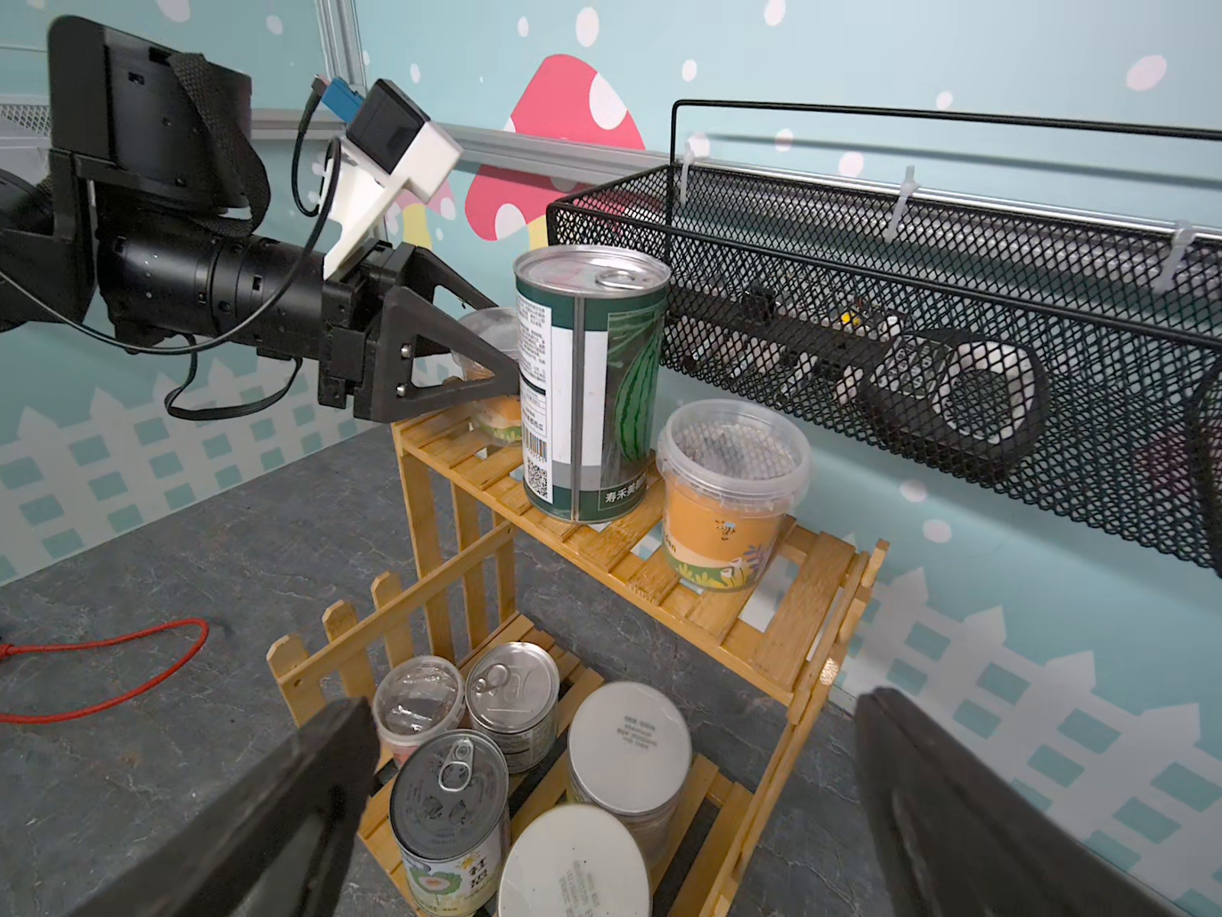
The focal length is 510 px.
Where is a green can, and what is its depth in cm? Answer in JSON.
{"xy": [590, 291], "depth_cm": 22.0}
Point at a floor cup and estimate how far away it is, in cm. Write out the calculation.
Pixel: (733, 456)
Endpoints: (665, 495), (803, 495)
Size in pixels = 803 − 665 = 138 px
True size ≈ 5.9 cm
Distance from the camera = focal length × true size / size in pixels = 510 × 5.9 / 138 = 21.8 cm
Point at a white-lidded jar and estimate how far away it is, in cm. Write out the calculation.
Pixel: (575, 864)
Endpoints: (506, 860), (643, 860)
Size in pixels = 643 − 506 = 137 px
True size ≈ 7.9 cm
Distance from the camera = focal length × true size / size in pixels = 510 × 7.9 / 137 = 29.4 cm
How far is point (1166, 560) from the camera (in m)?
0.35
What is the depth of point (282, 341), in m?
0.28
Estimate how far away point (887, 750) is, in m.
0.09
